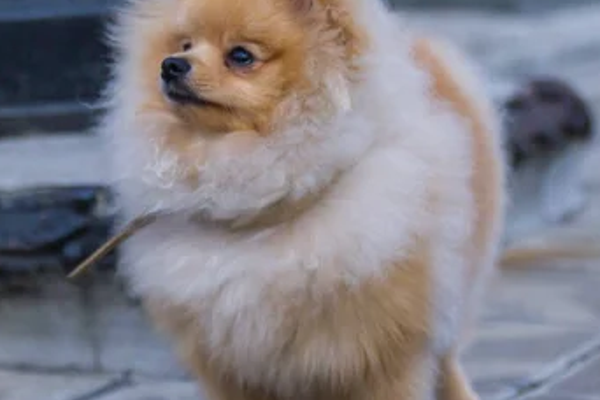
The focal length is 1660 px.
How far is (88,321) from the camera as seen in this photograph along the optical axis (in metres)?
3.87

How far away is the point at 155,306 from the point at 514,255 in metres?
2.35

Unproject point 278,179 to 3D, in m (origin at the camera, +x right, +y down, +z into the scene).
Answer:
(-0.03, -0.03, 2.63)

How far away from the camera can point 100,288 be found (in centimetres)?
384

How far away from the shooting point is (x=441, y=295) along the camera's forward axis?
2.76 metres

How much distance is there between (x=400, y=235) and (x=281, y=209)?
0.65ft

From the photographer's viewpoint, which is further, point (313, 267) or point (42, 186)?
point (42, 186)

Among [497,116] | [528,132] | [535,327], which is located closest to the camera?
[497,116]

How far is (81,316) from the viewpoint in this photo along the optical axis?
3.87 m

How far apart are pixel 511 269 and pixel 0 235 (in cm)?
169

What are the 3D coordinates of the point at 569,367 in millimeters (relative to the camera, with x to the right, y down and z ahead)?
(611, 380, 3738)

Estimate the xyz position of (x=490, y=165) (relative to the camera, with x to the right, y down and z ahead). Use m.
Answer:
(0.36, -0.06, 3.13)

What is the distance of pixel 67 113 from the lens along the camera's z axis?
170 inches

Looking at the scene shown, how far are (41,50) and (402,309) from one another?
1903mm

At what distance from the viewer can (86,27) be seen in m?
4.28

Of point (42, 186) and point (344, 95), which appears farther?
point (42, 186)

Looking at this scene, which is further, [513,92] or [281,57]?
[513,92]

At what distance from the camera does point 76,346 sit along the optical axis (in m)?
3.90

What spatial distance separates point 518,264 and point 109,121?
7.53ft

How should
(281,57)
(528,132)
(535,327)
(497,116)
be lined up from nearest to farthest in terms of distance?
(281,57) → (497,116) → (535,327) → (528,132)

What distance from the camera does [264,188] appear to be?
2.64 m

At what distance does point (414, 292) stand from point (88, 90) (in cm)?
187

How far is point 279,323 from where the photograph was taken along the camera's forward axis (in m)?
2.66
